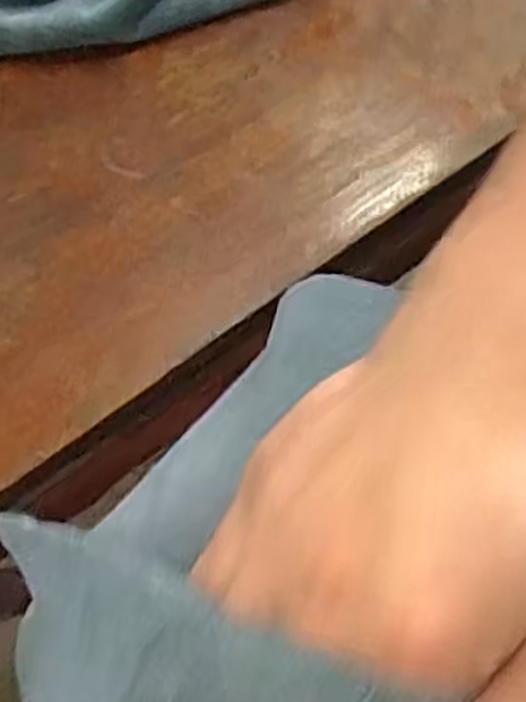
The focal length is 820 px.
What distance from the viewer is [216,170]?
549mm

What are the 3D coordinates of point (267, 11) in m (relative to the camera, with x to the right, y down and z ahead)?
(0.003, -0.247, 0.573)

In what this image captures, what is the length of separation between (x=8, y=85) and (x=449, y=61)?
319 millimetres

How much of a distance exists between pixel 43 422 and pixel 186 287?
120 mm

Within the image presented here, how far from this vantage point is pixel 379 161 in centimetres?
53.8

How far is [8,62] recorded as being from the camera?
588mm

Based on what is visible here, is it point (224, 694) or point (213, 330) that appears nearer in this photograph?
point (224, 694)

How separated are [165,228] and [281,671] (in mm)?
376

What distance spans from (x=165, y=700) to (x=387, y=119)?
412 millimetres

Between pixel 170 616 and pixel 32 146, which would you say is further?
pixel 32 146

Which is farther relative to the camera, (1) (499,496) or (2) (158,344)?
(2) (158,344)

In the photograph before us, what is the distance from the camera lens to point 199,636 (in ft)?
0.76

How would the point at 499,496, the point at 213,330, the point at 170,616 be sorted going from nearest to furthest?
the point at 499,496 → the point at 170,616 → the point at 213,330

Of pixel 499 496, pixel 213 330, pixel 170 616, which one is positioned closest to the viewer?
pixel 499 496

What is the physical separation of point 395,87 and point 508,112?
0.08 meters

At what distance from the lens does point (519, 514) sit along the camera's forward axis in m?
0.20

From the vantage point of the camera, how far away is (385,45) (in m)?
0.56

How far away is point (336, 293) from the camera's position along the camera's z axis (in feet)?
1.05

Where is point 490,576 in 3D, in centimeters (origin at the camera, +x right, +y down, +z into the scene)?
(5.4, 5.2, 20.1)

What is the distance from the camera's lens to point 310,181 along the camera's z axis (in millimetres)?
540

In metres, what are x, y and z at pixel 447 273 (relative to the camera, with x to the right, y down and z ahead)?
(0.056, -0.024, 0.247)

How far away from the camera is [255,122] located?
0.56 meters

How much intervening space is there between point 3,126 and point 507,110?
1.168ft
